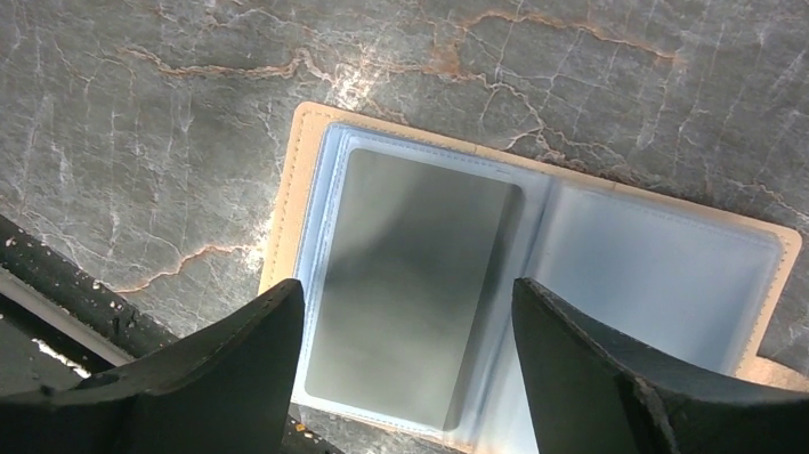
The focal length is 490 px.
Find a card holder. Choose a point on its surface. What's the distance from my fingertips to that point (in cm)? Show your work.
Where the fingertips would meet: pixel (407, 289), depth ~ 14.9 cm
Card holder: pixel (422, 218), depth ~ 16.0 cm
Ahead = object depth - fingertip depth = 16.0 - 14.9 = 1.1 cm
Right of the fingertips ~ 0.5 cm
Down from the fingertips ~ -2.2 cm
Distance = sqrt(ahead**2 + right**2 + down**2) = sqrt(1.1**2 + 0.5**2 + (-2.2)**2) = 2.5 cm
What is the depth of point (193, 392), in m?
0.074
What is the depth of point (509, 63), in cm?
15.0
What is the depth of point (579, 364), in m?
0.091
